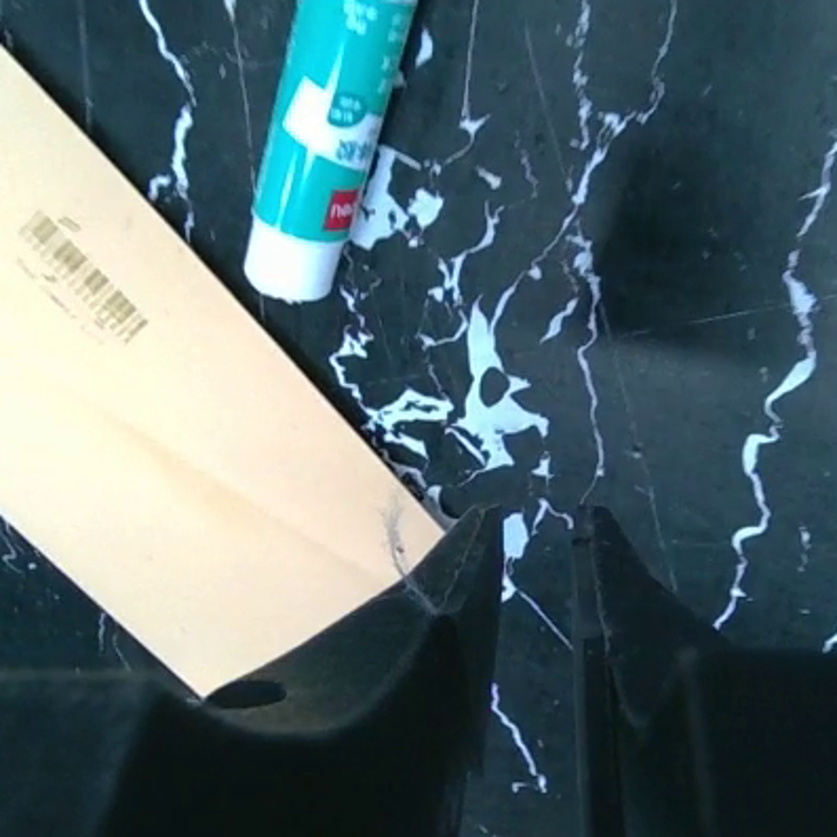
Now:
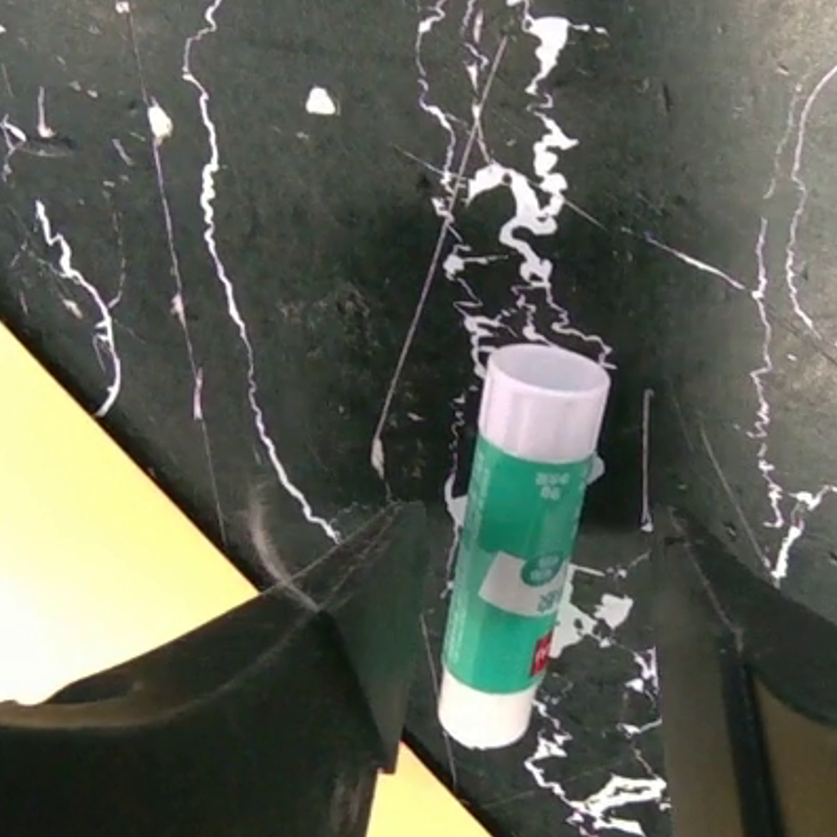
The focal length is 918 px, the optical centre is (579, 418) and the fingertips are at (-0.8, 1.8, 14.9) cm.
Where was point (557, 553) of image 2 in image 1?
[360, 97]
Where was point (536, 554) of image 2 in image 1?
[338, 89]
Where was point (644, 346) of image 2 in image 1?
out of view
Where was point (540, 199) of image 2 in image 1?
out of view
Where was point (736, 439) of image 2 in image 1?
[557, 44]
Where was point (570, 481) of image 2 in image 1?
[377, 20]
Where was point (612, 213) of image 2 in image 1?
out of view
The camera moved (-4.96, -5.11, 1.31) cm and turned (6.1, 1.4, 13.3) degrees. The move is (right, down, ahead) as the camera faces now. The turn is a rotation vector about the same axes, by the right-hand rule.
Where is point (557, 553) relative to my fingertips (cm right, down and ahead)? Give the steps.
Same point in image 1: (360, 97)
Lens distortion: small
Without the rotation = (360, 97) rotated by (-6.1, -1.4, -13.3) degrees = (287, 260)
Shift in y = 260 − 553 = -293 px
Pixels from centre = 260 − 418 = -158 px
Depth = (focal length × move down − pixels from centre × move ahead) / shift = (918 × (-5.11) − (-158) × 1.31) / (-293) = (-4690.98 − (-206.98)) / (-293) = -4484 / (-293) = 15.3 cm
Right of the camera = (x − centre x) × depth / focal length = (557 − 579) × 15.3 / 918 = -0.4 cm
Down from the camera = (y − centre y) × depth / focal length = (553 − 418) × 15.3 / 918 = 2.2 cm
Offset = (right, down, depth) − fingertips = (-0.4, 2.2, 15.3) − (-0.8, 1.8, 14.9) = (0.4, 0.4, 0.4) cm
Between the fingers? yes
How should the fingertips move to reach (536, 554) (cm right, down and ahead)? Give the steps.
Same point in image 1: (338, 89)
Lens distortion: small
Without the rotation = (338, 89) rotated by (-6.1, -1.4, -13.3) degrees = (264, 257)
Shift in y = 257 − 554 = -297 px
Pixels from centre = 257 − 418 = -161 px
Depth = (focal length × move down − pixels from centre × move ahead) / shift = (918 × (-5.11) − (-161) × 1.31) / (-297) = (-4690.98 − (-210.91)) / (-297) = -4480.07 / (-297) = 15.1 cm
Right of the camera = (x − centre x) × depth / focal length = (536 − 579) × 15.1 / 918 = -0.7 cm
Down from the camera = (y − centre y) × depth / focal length = (554 − 418) × 15.1 / 918 = 2.2 cm
Offset = (right, down, depth) − fingertips = (-0.7, 2.2, 15.1) − (-0.8, 1.8, 14.9) = (0.1, 0.4, 0.2) cm
Between the fingers? yes
